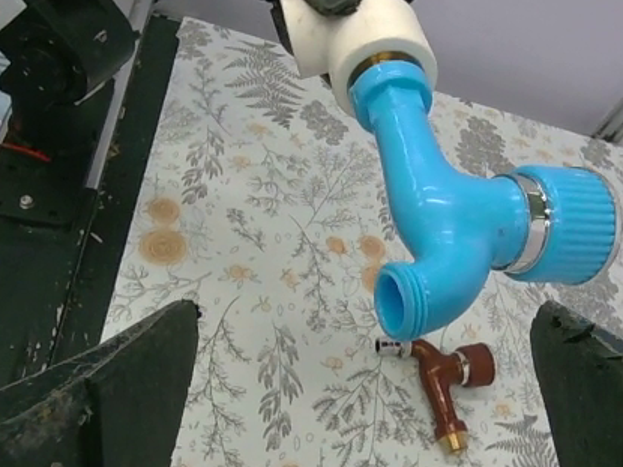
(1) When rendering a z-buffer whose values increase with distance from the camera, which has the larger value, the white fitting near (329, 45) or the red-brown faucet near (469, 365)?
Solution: The red-brown faucet.
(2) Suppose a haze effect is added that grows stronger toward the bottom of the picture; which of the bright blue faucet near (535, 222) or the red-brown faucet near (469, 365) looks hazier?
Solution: The red-brown faucet.
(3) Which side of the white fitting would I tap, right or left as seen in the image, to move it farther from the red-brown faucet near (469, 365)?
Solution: Right.
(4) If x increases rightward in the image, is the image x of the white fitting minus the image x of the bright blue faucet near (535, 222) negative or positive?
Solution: Negative.
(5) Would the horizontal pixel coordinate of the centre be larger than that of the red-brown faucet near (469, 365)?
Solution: No.
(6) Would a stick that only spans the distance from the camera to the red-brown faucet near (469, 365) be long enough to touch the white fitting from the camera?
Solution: Yes.
